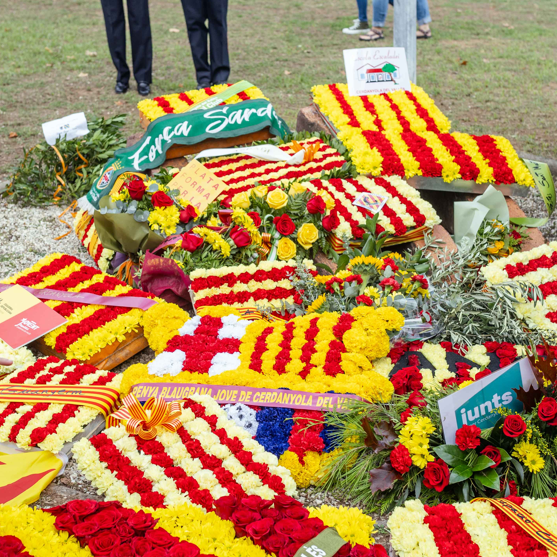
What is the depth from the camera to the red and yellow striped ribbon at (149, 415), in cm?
341.2
